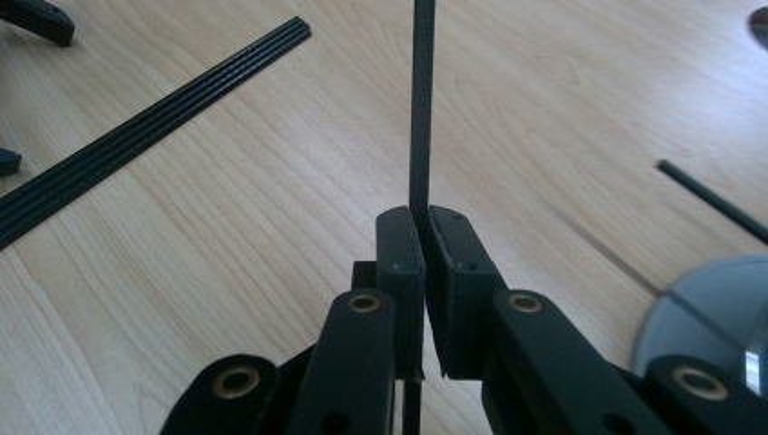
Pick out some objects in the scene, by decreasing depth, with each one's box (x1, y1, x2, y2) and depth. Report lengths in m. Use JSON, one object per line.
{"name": "black plastic part", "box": [0, 18, 310, 248], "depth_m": 0.206}
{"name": "grey round disc", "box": [632, 256, 768, 397], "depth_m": 0.180}
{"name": "black plastic part", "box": [426, 207, 505, 381], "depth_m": 0.093}
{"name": "black plastic part", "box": [286, 290, 395, 435], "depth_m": 0.064}
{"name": "black plastic part", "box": [487, 290, 670, 435], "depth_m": 0.064}
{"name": "black plastic part", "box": [161, 355, 277, 435], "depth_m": 0.063}
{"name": "black plastic part", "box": [643, 355, 768, 435], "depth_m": 0.063}

